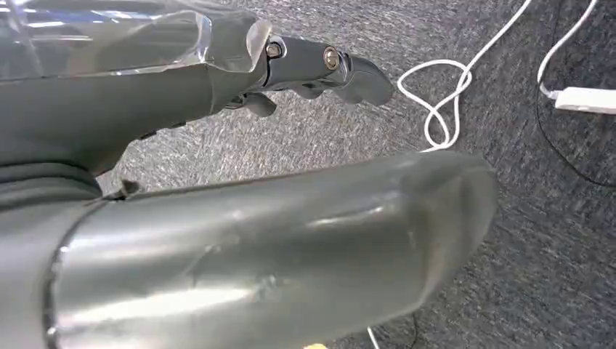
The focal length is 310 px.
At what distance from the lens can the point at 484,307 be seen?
0.636 meters

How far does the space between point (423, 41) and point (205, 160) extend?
658 mm

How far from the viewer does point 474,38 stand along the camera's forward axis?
2.056 feet

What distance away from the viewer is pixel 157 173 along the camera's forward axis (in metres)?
1.007

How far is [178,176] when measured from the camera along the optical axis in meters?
0.970

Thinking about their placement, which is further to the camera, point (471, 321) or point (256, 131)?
point (256, 131)

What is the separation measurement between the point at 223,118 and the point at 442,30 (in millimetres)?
598

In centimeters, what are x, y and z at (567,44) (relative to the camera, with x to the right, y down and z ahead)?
(46.7, -24.2, 56.5)

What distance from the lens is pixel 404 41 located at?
0.684m

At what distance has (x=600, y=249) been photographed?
1.840 feet

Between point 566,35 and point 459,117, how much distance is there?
0.686 ft

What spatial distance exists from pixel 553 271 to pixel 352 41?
2.085 ft

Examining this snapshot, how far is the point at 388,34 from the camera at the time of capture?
69.5 cm

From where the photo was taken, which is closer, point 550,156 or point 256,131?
point 550,156

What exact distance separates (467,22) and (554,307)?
0.586m

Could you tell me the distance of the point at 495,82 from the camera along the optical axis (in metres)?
0.613

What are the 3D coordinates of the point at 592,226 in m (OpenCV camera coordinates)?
(0.511, 0.092, 0.564)

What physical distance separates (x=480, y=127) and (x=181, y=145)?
81.5 centimetres

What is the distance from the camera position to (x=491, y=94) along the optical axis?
24.28 inches

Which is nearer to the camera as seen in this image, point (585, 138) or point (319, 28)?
point (585, 138)

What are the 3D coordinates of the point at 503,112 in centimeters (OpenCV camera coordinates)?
(37.5, -12.6, 61.0)
